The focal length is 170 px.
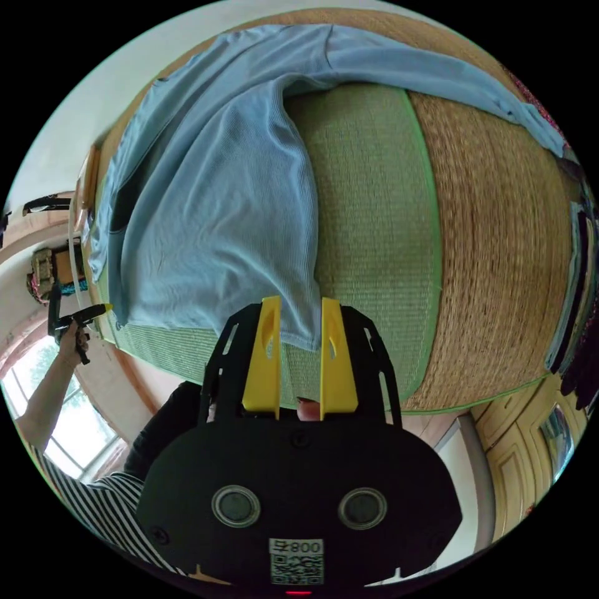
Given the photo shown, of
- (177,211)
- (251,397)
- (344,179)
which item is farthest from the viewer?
(177,211)

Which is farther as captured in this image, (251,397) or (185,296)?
(185,296)

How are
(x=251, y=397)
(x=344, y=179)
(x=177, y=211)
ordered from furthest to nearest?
(x=177, y=211) → (x=344, y=179) → (x=251, y=397)

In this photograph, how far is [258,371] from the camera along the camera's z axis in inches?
2.77

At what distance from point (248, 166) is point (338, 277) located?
0.531 ft

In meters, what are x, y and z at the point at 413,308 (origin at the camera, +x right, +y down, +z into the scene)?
(0.116, 0.003, 0.163)

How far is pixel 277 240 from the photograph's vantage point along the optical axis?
0.169 metres

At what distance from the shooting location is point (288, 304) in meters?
0.183

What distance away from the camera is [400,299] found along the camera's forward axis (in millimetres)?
164

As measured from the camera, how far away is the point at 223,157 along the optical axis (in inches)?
6.13

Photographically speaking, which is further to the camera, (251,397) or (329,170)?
(329,170)

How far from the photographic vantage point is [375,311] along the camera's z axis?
17.4cm

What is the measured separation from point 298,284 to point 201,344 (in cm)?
20.0

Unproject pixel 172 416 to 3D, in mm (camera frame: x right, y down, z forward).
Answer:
(-282, 239, 272)

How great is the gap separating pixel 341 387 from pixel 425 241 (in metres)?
0.159

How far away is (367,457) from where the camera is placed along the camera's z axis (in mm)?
39

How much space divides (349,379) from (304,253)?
12.6 cm

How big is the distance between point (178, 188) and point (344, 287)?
0.888ft

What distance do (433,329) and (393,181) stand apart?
0.523 ft

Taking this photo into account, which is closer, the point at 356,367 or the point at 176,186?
the point at 356,367

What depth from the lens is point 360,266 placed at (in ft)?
0.540

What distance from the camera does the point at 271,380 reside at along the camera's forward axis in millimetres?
68

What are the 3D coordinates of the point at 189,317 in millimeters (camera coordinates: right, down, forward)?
(-172, 18, 236)
